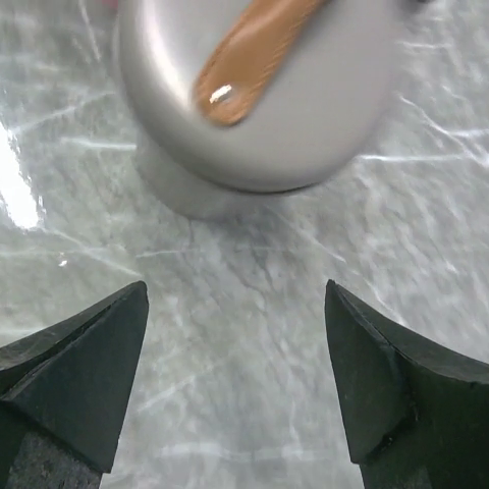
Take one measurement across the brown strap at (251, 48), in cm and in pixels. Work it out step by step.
Physical span: about 1.9 cm
Opposite edges: (228, 33), (277, 66)
Span in pixels = sqrt((277 - 228)^2 + (66 - 33)^2) = 59 px
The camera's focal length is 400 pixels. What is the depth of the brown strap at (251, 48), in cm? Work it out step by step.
Depth = focal length * physical span / span in pixels = 400 * 1.9 / 59 = 12.9 cm
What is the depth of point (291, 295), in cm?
30.7
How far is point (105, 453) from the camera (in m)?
0.107
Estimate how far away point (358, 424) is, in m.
0.103
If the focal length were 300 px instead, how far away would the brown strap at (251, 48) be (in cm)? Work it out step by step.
Depth = focal length * physical span / span in pixels = 300 * 1.9 / 59 = 9.7 cm
